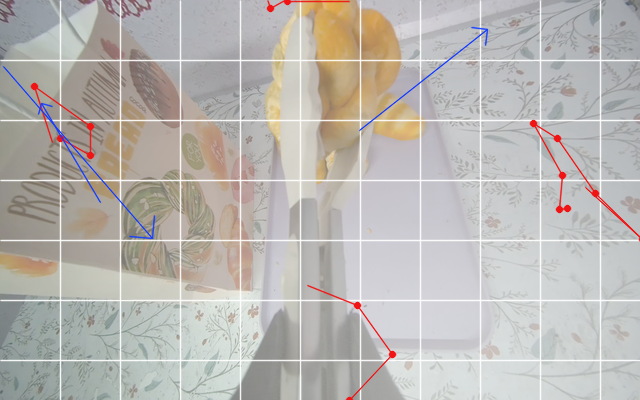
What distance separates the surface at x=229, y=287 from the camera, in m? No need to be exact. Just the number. 0.29
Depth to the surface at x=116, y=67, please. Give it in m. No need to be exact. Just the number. 0.19
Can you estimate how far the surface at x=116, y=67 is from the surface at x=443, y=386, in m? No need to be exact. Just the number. 0.41
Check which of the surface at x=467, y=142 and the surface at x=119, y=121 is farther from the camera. surface at x=467, y=142
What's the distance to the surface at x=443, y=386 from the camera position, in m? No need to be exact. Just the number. 0.24
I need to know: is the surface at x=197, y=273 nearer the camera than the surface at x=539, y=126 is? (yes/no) Yes
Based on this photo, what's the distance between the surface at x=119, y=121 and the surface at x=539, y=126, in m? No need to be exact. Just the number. 0.46
